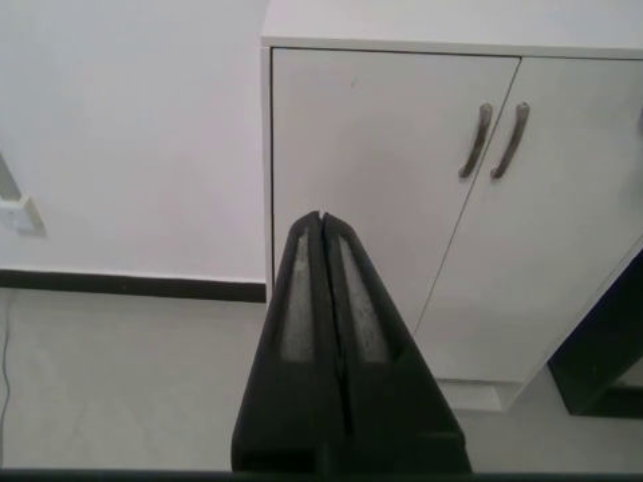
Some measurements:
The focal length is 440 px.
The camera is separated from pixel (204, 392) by 86 cm.
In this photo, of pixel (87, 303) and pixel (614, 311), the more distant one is pixel (87, 303).
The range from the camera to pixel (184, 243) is 89 cm.
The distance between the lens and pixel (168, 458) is 77 cm.
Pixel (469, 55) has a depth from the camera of 40 cm.
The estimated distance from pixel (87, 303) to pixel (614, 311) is 106 cm.
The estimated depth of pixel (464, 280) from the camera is 61 cm.
